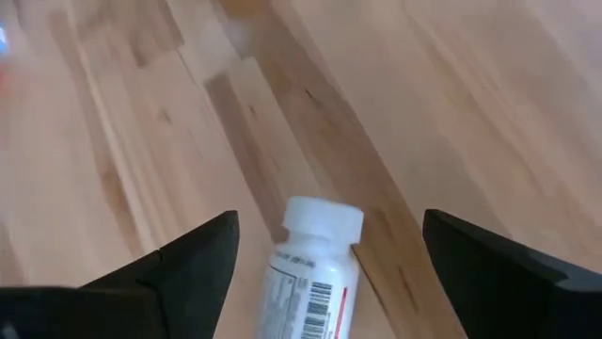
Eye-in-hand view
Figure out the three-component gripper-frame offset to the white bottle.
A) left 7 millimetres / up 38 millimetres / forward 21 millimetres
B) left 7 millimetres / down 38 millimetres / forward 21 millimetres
B
